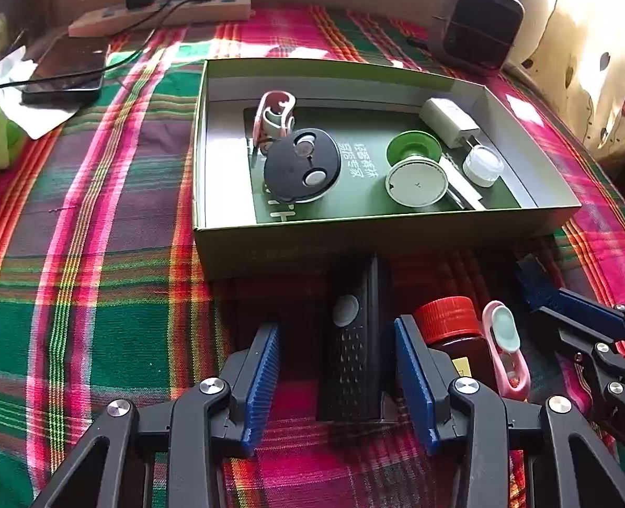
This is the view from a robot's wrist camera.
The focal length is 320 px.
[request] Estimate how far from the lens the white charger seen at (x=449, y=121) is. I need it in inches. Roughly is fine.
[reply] approximately 8 inches
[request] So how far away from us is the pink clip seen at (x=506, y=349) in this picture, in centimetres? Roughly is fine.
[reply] approximately 12 centimetres
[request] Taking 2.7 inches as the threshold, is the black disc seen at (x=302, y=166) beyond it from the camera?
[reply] yes
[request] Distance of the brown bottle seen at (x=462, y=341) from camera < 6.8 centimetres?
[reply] no
